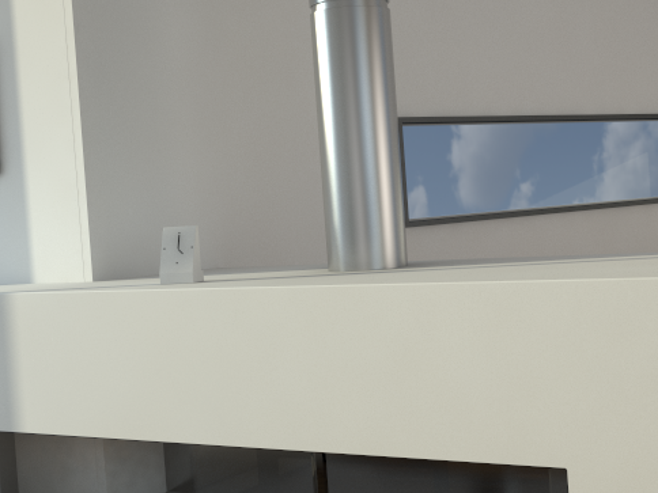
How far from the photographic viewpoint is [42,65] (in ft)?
12.1

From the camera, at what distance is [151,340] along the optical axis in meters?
3.09

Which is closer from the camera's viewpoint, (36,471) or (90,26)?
(36,471)

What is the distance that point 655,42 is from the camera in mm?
5445

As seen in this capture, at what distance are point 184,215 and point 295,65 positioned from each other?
0.69m

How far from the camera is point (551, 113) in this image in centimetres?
497

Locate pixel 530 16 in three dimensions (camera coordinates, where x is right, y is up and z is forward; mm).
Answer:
(828, 942, 4897)

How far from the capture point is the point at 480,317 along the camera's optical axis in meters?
2.55

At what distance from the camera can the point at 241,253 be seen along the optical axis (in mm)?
3967

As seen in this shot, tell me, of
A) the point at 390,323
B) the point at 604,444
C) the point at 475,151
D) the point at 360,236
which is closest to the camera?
the point at 604,444

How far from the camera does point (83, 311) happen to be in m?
3.21

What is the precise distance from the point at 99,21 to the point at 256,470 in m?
1.50

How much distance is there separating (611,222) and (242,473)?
8.99ft

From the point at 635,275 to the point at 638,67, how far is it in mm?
3153

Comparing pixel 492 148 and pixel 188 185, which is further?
pixel 492 148

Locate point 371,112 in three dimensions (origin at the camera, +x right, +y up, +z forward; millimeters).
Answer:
(114, 358, 3191)

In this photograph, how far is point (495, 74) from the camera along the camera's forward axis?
476cm

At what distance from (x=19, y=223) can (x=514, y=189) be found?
2093mm

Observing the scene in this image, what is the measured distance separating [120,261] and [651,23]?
9.62ft

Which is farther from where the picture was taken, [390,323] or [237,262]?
[237,262]

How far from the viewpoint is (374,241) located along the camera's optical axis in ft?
10.5

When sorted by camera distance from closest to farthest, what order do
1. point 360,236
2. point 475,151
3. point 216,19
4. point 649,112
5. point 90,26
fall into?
point 360,236
point 90,26
point 216,19
point 475,151
point 649,112

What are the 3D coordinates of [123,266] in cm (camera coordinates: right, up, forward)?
(-62, -6, 369)
